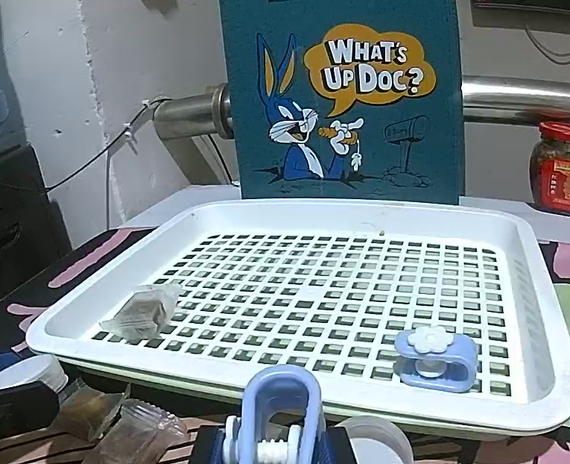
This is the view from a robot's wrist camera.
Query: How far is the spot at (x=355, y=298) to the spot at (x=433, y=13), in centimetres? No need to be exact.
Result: 31 cm.
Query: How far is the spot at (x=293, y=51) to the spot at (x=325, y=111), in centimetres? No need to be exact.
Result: 8 cm.
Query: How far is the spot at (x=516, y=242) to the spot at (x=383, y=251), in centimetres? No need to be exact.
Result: 11 cm.
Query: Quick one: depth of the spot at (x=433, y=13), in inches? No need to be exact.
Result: 16 in.
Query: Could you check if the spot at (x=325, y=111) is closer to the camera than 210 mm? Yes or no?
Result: No.
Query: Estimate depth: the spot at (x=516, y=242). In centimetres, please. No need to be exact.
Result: 32 cm.
